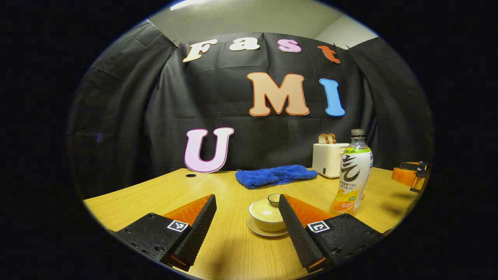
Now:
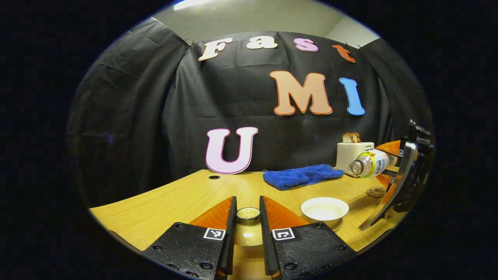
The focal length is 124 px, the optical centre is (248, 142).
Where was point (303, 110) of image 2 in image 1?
[279, 111]
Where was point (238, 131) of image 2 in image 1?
[215, 132]
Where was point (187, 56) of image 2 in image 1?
[173, 58]
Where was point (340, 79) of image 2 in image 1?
[320, 80]
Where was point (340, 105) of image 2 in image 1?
[318, 106]
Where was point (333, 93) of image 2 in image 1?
[311, 94]
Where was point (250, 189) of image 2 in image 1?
[222, 188]
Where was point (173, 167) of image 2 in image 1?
[155, 166]
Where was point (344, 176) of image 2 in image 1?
[318, 177]
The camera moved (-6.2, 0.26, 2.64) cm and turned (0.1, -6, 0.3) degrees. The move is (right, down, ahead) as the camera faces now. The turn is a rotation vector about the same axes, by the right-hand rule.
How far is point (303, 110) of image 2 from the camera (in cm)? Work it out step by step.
Same point in image 1: (279, 111)
Lens distortion: too large to triangulate
Depth ~ 62.7 cm
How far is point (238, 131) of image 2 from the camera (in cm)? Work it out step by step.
Same point in image 1: (215, 132)
Lens distortion: small
With the camera's turn undone = (215, 132) rotated by (-0.1, 6, -0.3) degrees = (229, 133)
Parallax in x = 229 - 238 = -9 px, too small to triangulate
Depth ~ 69.4 cm
